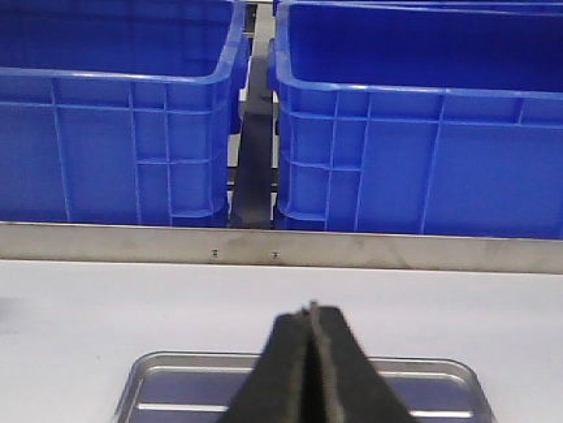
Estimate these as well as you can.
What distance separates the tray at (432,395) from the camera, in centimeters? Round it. About 44cm
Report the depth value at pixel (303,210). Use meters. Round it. About 0.61m
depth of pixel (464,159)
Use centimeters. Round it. About 58cm
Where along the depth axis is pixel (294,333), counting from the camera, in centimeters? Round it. About 10cm
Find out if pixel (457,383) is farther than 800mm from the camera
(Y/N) N
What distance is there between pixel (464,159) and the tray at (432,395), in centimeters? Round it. About 23cm
